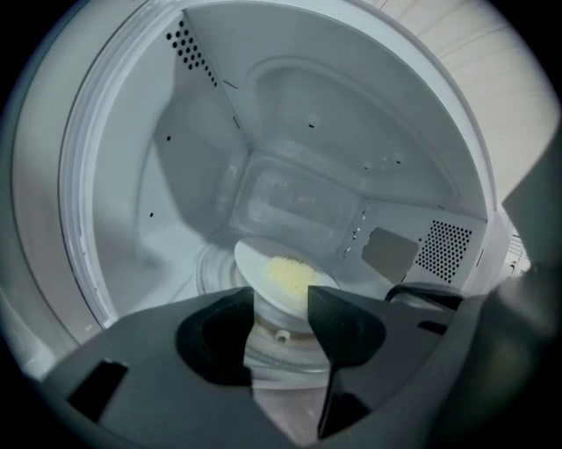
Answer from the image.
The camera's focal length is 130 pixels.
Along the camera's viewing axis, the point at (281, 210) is 26.3 centimeters out.
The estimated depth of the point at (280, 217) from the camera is 26.7 centimeters.
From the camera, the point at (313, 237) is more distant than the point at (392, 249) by 12.2 centimeters.
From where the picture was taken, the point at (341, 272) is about 26.5 centimeters away.
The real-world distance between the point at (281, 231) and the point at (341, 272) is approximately 15.9 centimeters.
